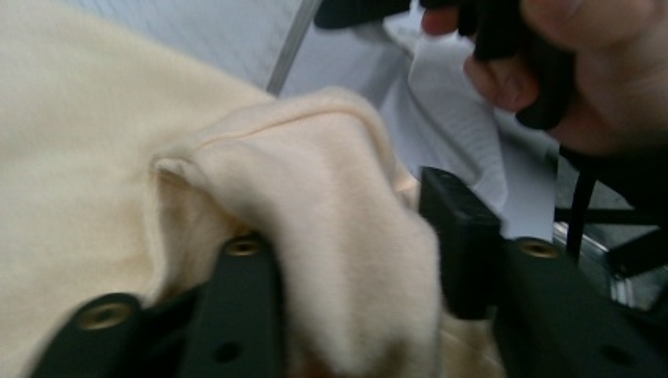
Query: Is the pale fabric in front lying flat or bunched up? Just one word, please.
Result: Bunched
Query: Which lies at the greater depth: the spot at (27, 35) or the spot at (361, 178)?
Result: Looking at the spot at (27, 35) and the spot at (361, 178), the one further back is the spot at (27, 35).
Query: In this image, is the cloth at pixel (315, 196) over 20cm away from the camera? (yes/no)
Result: No
Query: What is the Euclidean distance between the cloth at pixel (315, 196) and the spot at (475, 192)? In cm, please.
Result: The actual distance between the cloth at pixel (315, 196) and the spot at (475, 192) is close to 4.1cm.
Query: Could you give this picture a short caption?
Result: Gripper grasping cream fabric
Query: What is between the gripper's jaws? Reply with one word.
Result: Cloth
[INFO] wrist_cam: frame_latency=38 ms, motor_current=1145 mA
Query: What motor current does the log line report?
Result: The log line reports a motor current of 1145 mA.
